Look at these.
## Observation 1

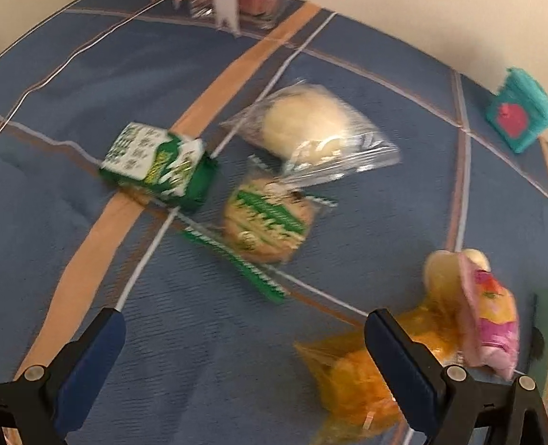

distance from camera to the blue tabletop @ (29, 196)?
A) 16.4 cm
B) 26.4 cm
A)
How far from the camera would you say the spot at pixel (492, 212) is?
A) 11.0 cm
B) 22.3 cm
B)
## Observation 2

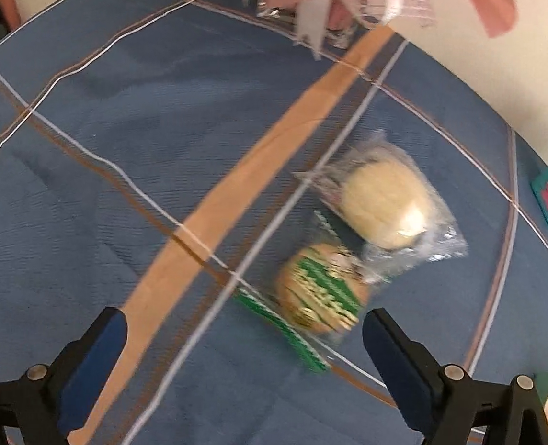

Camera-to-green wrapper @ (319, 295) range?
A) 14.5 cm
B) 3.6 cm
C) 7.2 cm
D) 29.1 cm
A)
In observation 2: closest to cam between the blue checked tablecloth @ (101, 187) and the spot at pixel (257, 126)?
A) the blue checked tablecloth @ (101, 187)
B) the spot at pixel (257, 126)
A)
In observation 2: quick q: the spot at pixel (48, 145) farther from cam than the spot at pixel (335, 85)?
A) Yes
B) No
B)
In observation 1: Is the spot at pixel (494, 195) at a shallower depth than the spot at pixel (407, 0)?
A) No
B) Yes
B)
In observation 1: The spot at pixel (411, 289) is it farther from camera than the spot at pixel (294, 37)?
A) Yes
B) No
B)
